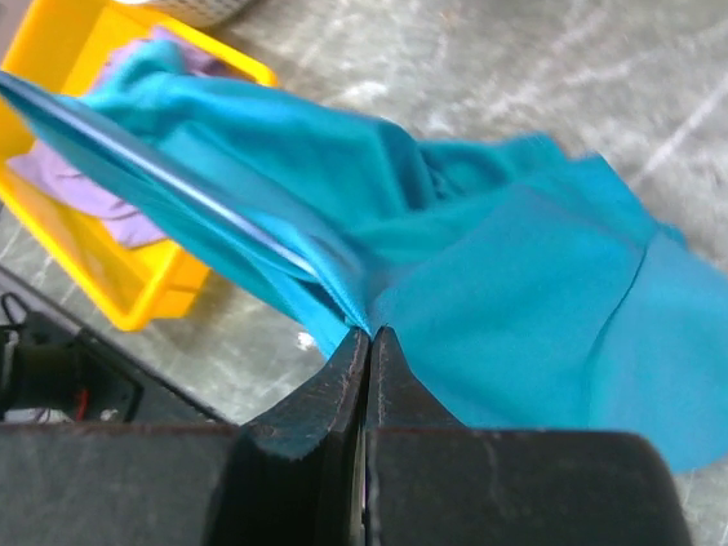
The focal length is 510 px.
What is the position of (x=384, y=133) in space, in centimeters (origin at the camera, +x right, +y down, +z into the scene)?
(1.4, -9.4, 34.3)

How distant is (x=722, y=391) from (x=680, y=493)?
0.068m

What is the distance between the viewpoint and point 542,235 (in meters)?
0.287

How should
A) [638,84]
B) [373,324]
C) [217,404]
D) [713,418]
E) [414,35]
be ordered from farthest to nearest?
[217,404], [414,35], [638,84], [713,418], [373,324]

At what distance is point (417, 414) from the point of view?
0.271 ft

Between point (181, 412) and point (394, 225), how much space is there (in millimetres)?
279

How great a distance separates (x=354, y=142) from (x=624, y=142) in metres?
0.180

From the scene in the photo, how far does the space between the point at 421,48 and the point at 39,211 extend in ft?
1.370

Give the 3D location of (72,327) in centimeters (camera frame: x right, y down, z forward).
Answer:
(-30.9, 5.8, 55.1)

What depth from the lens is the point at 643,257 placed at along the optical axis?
286 millimetres

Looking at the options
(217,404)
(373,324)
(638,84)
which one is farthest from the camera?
(217,404)

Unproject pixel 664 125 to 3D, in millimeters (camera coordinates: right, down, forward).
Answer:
(195, -96, 317)

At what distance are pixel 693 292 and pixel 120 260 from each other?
50.4 centimetres

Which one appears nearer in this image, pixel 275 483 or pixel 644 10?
pixel 275 483

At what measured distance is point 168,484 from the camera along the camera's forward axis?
0.106 ft

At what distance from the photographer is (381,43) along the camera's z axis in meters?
0.429

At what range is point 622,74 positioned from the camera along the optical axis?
0.334m

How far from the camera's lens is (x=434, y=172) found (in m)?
0.366

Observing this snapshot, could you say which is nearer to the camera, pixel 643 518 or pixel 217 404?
pixel 643 518

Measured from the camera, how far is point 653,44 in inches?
12.88

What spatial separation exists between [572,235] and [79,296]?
51.0 centimetres

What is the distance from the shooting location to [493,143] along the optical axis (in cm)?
34.6

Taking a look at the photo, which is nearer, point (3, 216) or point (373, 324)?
point (373, 324)
